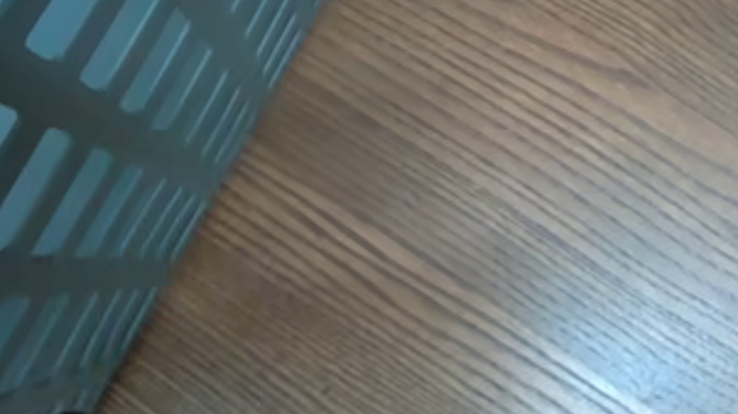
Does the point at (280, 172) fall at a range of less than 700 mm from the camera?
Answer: yep
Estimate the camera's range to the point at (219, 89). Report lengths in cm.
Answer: I'd estimate 25.0 cm.
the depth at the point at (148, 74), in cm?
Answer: 19.2 cm from the camera.
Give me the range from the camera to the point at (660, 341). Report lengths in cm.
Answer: 32.9 cm from the camera.
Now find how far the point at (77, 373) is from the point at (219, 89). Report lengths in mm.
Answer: I'd say 100 mm.
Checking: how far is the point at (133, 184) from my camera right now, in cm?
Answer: 22.8 cm or so.
